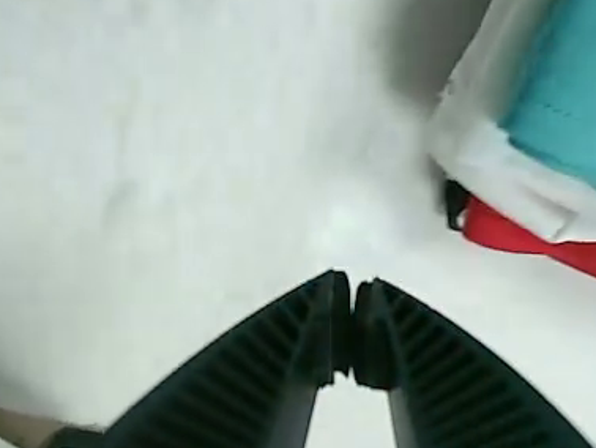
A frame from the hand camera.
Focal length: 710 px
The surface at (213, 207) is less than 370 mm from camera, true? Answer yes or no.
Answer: Yes
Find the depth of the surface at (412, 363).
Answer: About 108 mm
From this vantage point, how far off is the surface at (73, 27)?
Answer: About 225 mm
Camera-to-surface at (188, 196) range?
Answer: About 243 mm
